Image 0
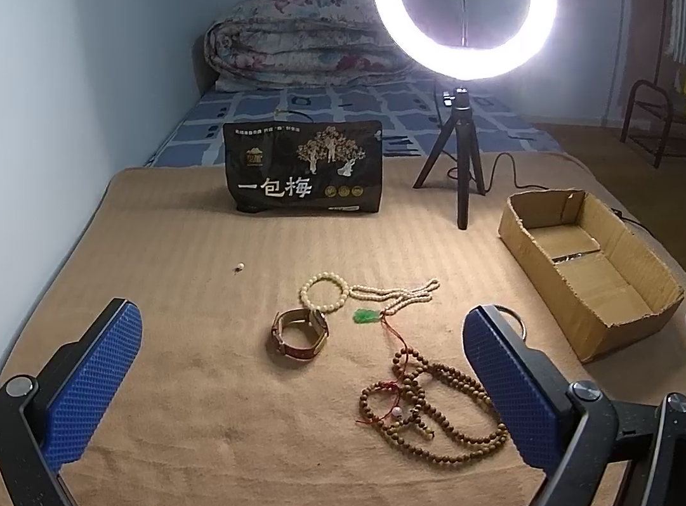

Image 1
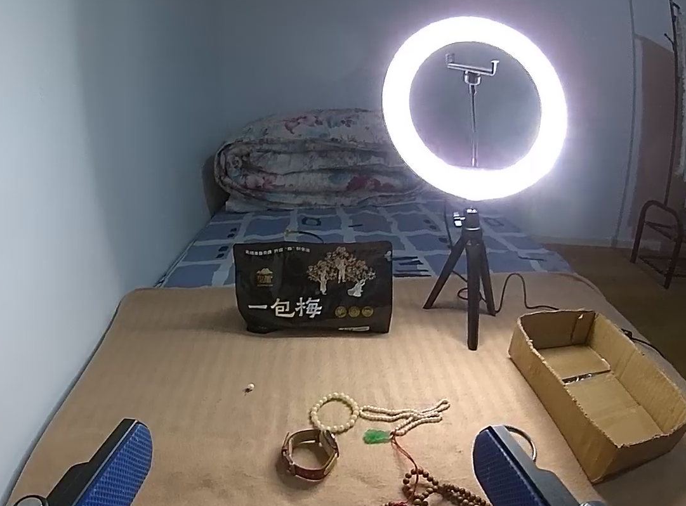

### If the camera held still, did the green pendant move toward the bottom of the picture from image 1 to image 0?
No

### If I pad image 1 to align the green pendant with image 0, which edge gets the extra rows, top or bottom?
Bottom

